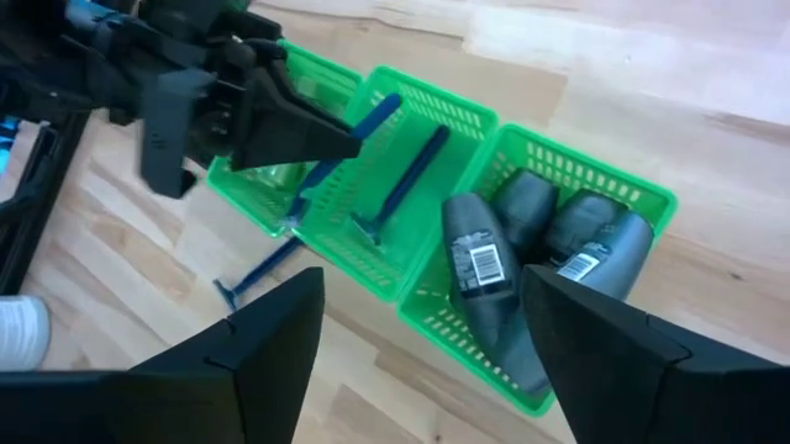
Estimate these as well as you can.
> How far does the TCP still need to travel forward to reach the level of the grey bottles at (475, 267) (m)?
0.12 m ahead.
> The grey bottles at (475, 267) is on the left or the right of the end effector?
Right for the grey bottles at (475, 267).
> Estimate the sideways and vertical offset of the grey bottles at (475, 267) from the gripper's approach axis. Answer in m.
Go 0.04 m to the right and 0.06 m down.
